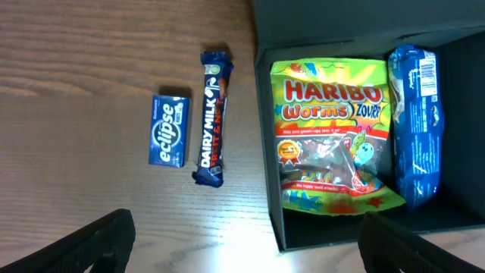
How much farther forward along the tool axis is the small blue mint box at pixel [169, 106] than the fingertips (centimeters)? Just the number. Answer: 17.8
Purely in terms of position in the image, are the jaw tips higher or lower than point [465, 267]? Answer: higher
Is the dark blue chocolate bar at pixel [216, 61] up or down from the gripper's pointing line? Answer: up
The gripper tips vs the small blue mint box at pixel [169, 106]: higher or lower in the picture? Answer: lower
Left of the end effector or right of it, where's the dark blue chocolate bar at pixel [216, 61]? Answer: left
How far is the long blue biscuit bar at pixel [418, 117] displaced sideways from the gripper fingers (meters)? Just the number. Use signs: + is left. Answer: -0.178
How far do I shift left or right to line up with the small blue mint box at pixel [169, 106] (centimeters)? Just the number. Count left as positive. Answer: 7.9
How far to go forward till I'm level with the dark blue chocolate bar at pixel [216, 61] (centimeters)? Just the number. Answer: 19.3
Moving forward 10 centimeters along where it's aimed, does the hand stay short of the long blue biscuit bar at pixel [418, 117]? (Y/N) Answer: Y
